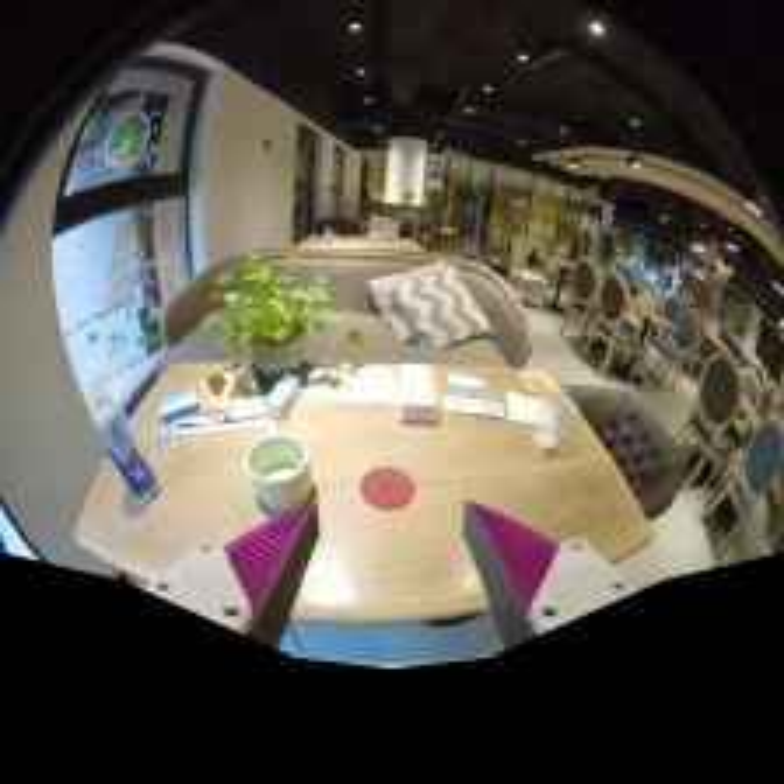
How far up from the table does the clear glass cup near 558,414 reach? 10.9 centimetres
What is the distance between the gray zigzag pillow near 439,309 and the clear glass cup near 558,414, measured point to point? 97.2 centimetres
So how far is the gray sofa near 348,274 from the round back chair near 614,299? 218.0 centimetres
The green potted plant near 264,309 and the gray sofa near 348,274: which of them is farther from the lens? the gray sofa
